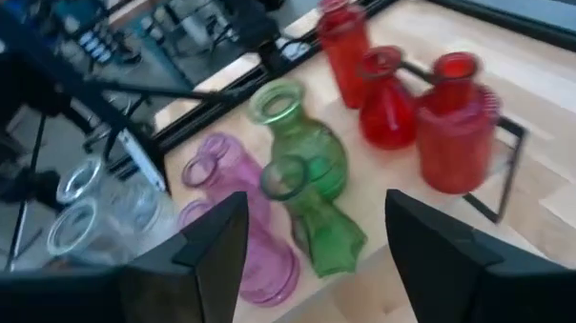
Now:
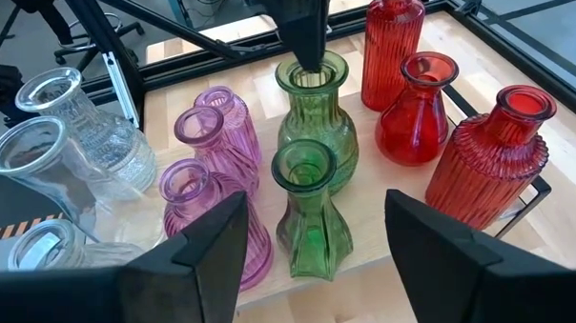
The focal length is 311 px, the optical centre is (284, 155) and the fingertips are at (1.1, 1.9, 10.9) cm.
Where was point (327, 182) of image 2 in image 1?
[305, 185]
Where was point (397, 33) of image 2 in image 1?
[347, 40]
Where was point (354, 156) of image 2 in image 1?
[342, 156]
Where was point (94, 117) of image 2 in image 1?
[120, 191]
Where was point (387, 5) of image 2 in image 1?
[331, 20]
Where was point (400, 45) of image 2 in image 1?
[353, 49]
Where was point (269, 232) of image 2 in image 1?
[289, 244]
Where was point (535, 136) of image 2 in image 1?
[480, 91]
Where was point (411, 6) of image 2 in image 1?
[347, 15]
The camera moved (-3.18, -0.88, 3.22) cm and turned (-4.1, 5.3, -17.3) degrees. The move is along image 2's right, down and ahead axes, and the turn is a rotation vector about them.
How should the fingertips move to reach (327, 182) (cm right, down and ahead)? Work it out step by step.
Match in image 1: (305, 185)
Lens distortion: small
Without the rotation = (305, 185) rotated by (4.1, -5.3, 17.3) degrees = (270, 164)
Disparity in x = 270 - 327 = -57 px
Pixels from centre = 270 - 284 = -14 px
Depth = (focal length * move right - pixels from centre * move ahead) / disparity = (311 * (-3.18) - (-14) * 3.22) / (-57) = (-988.98 - (-45.08)) / (-57) = -943.9 / (-57) = 16.6 cm
Right of the camera = (x - centre x) * depth / focal length = (327 - 284) * 16.6 / 311 = 2.3 cm
Down from the camera = (y - centre y) * depth / focal length = (182 - 155) * 16.6 / 311 = 1.4 cm
From the fingertips = (right, down, depth) - fingertips = (2.3, 1.4, 16.6) - (1.1, 1.9, 10.9) = (1.2, -0.5, 5.7) cm
Is that point where the fingertips would close? no
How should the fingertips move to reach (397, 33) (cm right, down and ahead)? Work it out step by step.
Match in image 1: (347, 40)
Lens distortion: small
Without the rotation = (347, 40) rotated by (4.1, -5.3, 17.3) degrees = (354, 37)
Disparity in x = 354 - 397 = -43 px
Pixels from centre = 354 - 284 = 70 px
Depth = (focal length * move right - pixels from centre * move ahead) / disparity = (311 * (-3.18) - 70 * 3.22) / (-43) = (-988.98 - 225.4) / (-43) = -1214.38 / (-43) = 28.2 cm
Right of the camera = (x - centre x) * depth / focal length = (397 - 284) * 28.2 / 311 = 10.2 cm
Down from the camera = (y - centre y) * depth / focal length = (33 - 155) * 28.2 / 311 = -11.1 cm
From the fingertips = (right, down, depth) - fingertips = (10.2, -11.1, 28.2) - (1.1, 1.9, 10.9) = (9.1, -13.0, 17.3) cm
Is that point where the fingertips would close? no
